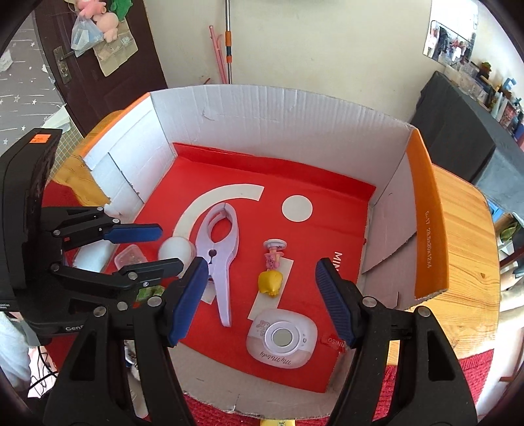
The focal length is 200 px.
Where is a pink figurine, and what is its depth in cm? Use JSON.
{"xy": [273, 246], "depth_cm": 17.5}
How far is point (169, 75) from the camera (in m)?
1.249
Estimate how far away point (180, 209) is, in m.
0.221
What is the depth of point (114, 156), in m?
0.168
